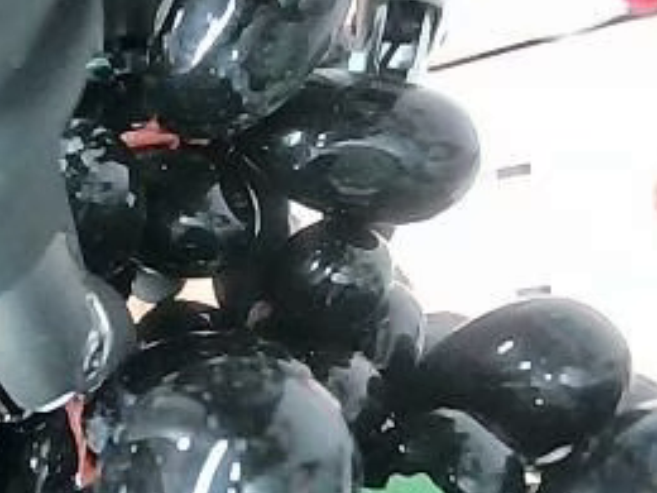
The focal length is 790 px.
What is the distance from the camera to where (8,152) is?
0.195ft

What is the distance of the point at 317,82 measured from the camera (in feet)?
0.391

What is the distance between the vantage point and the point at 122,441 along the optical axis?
0.083 meters

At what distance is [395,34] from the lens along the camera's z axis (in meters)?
0.150

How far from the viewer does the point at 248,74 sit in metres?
0.105

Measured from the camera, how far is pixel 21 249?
67 millimetres

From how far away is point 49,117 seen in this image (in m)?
0.063

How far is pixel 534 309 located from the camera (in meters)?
0.118
